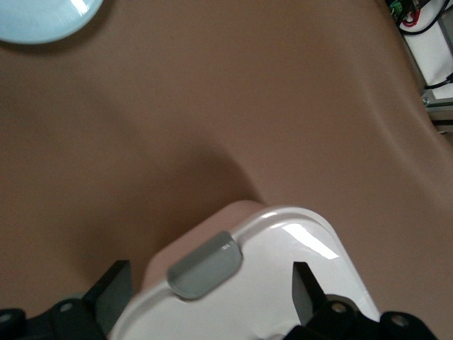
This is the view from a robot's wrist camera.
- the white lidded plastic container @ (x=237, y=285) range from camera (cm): 23.8
